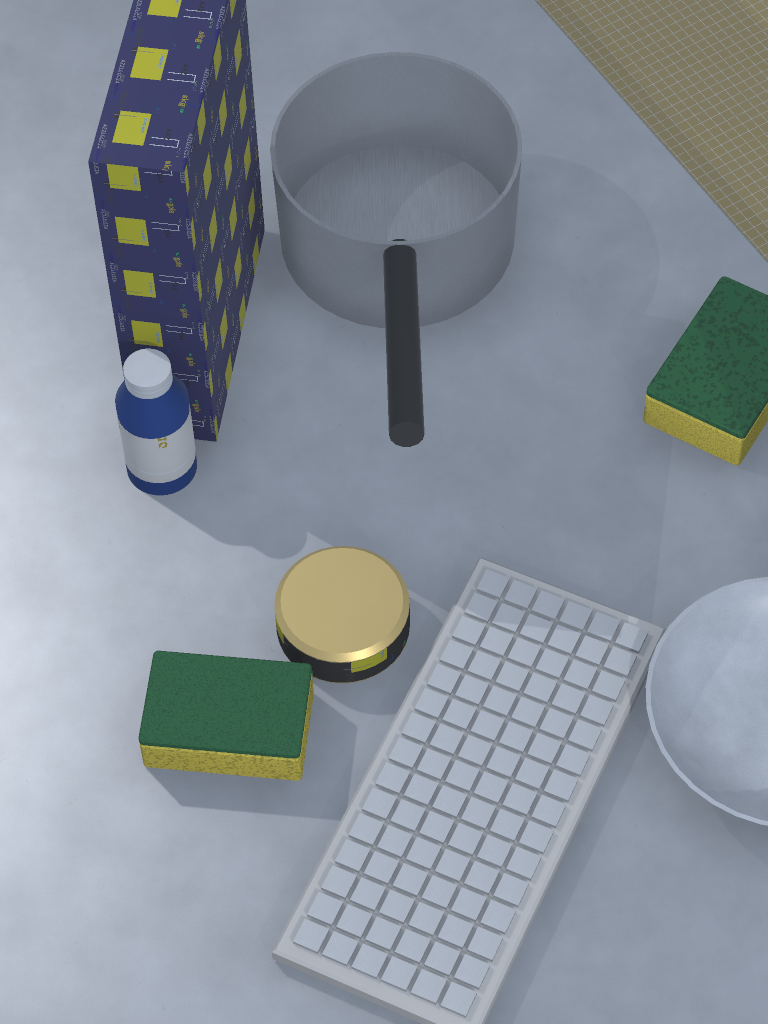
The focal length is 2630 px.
1. Estimate depth: the can at pixel [343, 613]. (Unit: feet) Use a full sentence.
The depth of the can at pixel [343, 613] is 5.4 ft.
2. From this vantage point, how far off is the keyboard at pixel [471, 799]? (Unit: feet) Use a full sentence.
The distance between the lens and the keyboard at pixel [471, 799] is 5.2 ft.
3. Camera-to-pot at pixel [390, 183] range? (Unit: feet) Use a full sentence.
Seen from the camera, the pot at pixel [390, 183] lies at a depth of 6.1 ft.
4. Next, the distance between the spot at [96, 111] and the box at pixel [181, 192]. (Unit: feet) Use a full sentence.
The segment joining the spot at [96, 111] and the box at pixel [181, 192] has a length of 1.3 ft.
5. distance the pot at pixel [390, 183] and the spot at [204, 629]
(Unit: feet) Use a full sentence.
Taking depth into account, the pot at pixel [390, 183] and the spot at [204, 629] are 1.3 ft apart.
6. i need the depth for the box at pixel [181, 192]
(Unit: feet) Use a full sentence.
Seen from the camera, the box at pixel [181, 192] lies at a depth of 5.0 ft.
